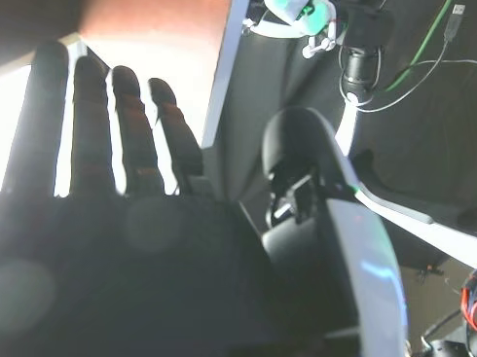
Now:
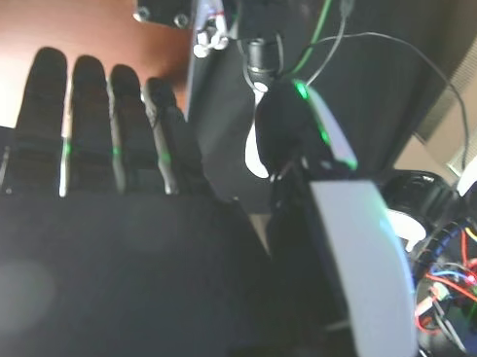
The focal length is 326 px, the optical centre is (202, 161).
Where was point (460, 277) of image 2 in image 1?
out of view
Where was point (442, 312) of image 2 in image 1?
out of view
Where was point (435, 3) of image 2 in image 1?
out of view
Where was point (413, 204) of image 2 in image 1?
out of view
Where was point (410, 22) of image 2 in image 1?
out of view
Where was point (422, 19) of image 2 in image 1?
out of view
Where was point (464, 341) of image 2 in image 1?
out of view
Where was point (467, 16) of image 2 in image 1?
out of view
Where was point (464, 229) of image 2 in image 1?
out of view
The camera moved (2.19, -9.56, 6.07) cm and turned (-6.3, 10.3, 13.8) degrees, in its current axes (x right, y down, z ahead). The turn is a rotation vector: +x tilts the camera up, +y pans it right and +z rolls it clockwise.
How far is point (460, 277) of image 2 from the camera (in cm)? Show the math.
In image 1: out of view, so can't triangulate
Depth ≈ 30.3 cm
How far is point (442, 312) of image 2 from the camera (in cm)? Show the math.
In image 1: out of view, so can't triangulate
Depth ≈ 29.2 cm
